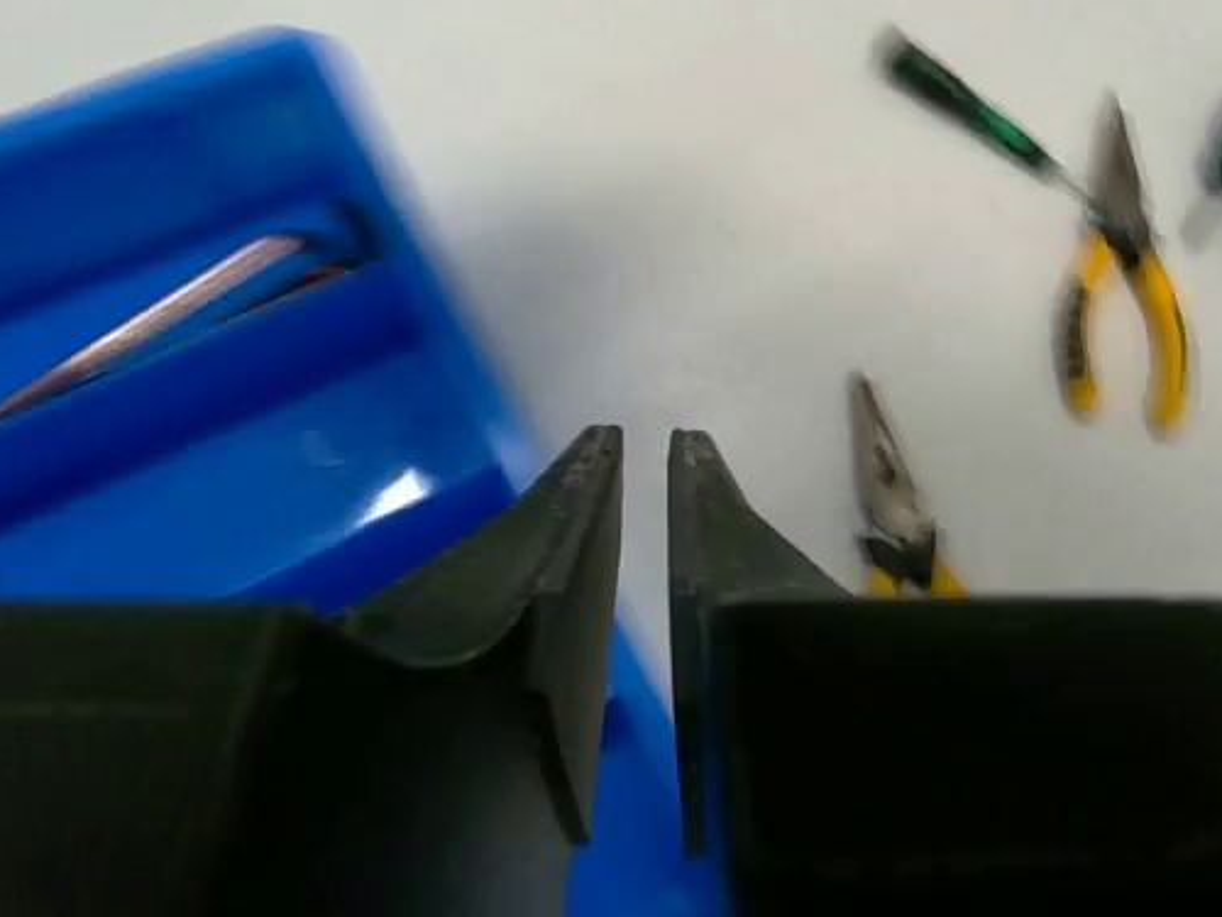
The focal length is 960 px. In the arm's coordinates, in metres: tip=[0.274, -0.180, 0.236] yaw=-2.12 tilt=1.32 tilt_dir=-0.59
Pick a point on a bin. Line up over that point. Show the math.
Bin: at (62, 162)
Spot straight below the gripper: (584, 640)
Offset right in the picture ≈ -0.187 m
Offset up in the picture ≈ 0.142 m
Picture right, in the arm's axes = (cos(yaw), sin(yaw)) = (cos(-2.12), sin(-2.12)) = (-0.522, -0.853)
Picture up, in the arm's axes = (-sin(yaw), cos(yaw)) = (0.853, -0.522)
Move = offset right × picture right + offset up × picture up = -0.187 × (-0.522, -0.853) + 0.142 × (0.853, -0.522) = (0.219, 0.085) m
New position = tip + move = (0.274, -0.180) + (0.219, 0.085) = (0.493, -0.095) m
Length of the move = √(0.219² + 0.085²) = 0.235 m
Lined up before the move (within 0.02 m)? 0.235 ≥ 0.02, so no
